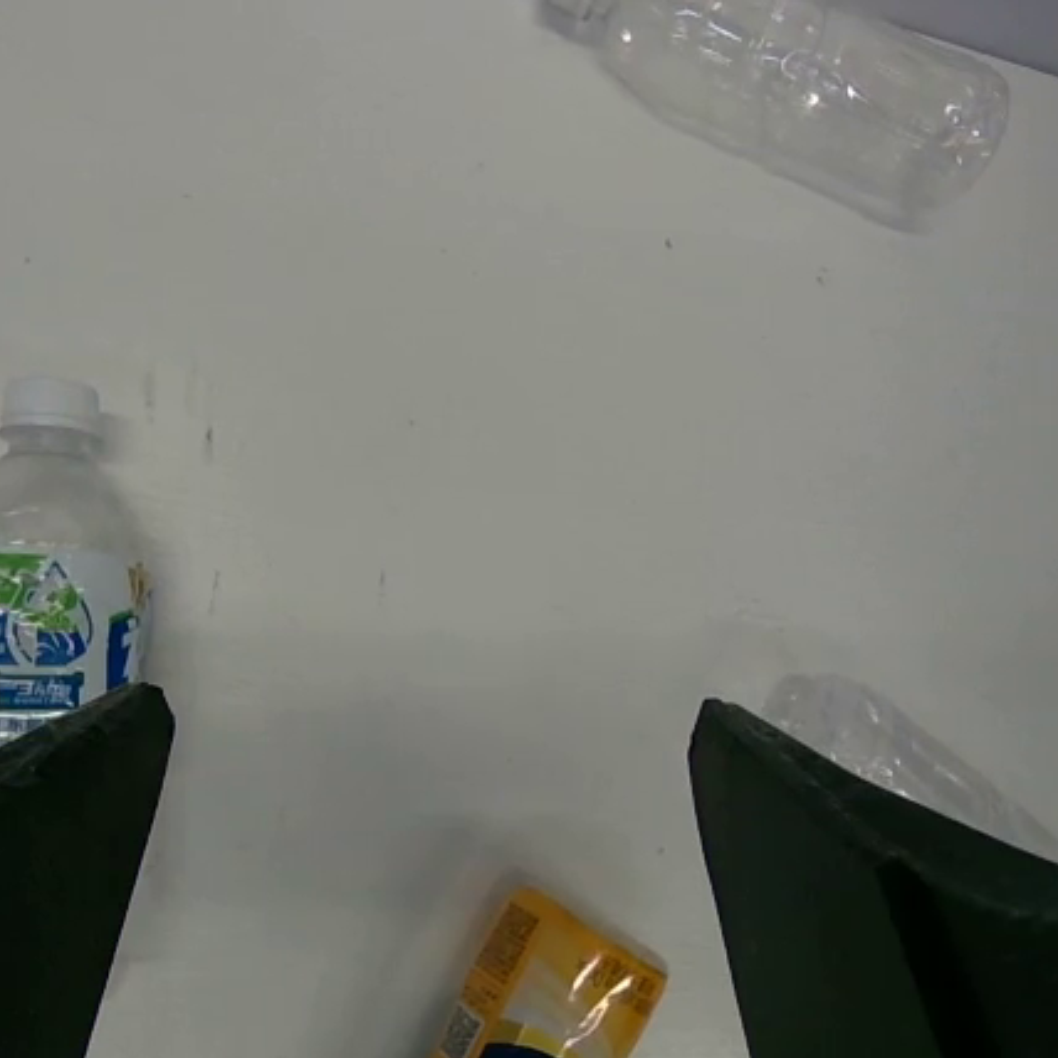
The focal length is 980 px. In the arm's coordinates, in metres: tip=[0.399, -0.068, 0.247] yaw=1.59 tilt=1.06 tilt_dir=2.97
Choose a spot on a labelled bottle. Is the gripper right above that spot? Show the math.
Labelled bottle: at (38, 582)
Going straight down, the gripper lands at: (260, 733)
Gap right in the image: about -0.073 m
Gap up in the image: about 0.042 m
Image right, in the arm's axes = (cos(yaw), sin(yaw)) = (cos(1.59), sin(1.59)) = (-0.019, 1.000)
Image up, in the arm's axes = (-sin(yaw), cos(yaw)) = (-1.000, -0.019)
Move = gap right * image right + gap up * image up = -0.073 * (-0.019, 1.000) + 0.042 * (-1.000, -0.019) = (-0.041, -0.074) m
Goal = tip + move = (0.399, -0.068) + (-0.041, -0.074) = (0.358, -0.142) m
Length of the move = sqrt((-0.041)^2 + (-0.074)^2) = 0.085 m
Lined up (within 0.02 m)? 0.085 >= 0.02, so no
